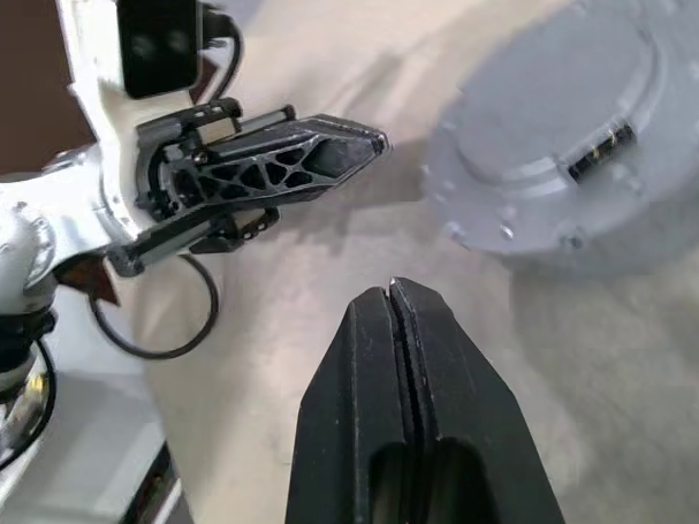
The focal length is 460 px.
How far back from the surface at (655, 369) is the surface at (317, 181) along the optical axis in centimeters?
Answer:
Around 5.4 cm
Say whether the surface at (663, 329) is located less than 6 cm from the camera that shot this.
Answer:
No
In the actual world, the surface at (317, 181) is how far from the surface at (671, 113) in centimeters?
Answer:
Around 11.0 cm
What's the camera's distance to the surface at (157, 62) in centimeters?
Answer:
Around 17.3 cm
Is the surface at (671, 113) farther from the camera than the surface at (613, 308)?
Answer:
No
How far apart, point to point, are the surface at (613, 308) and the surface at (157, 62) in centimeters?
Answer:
Around 17.9 cm
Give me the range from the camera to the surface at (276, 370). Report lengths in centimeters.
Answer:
Around 22.9 cm
